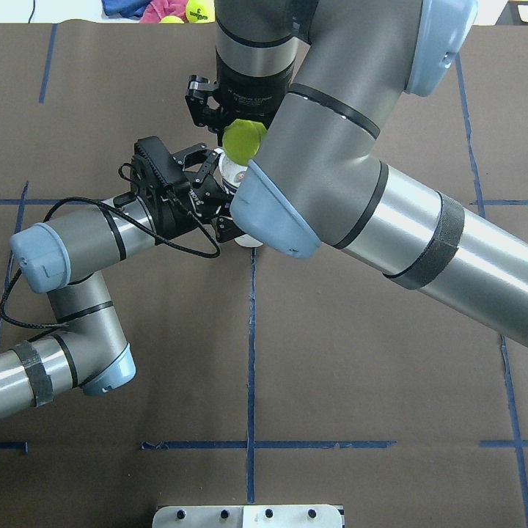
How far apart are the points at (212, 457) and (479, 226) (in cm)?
53.3
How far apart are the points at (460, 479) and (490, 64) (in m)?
0.771
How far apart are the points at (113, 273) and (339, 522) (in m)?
0.512
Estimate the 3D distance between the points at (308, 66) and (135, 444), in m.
0.609
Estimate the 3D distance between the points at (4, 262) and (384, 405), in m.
0.656
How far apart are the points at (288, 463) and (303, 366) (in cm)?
14.3
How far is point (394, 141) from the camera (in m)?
0.943
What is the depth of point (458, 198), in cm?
90.1
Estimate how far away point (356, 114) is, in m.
0.350
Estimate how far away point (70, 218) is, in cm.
58.9
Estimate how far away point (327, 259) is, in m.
0.859
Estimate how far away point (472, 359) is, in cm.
80.0
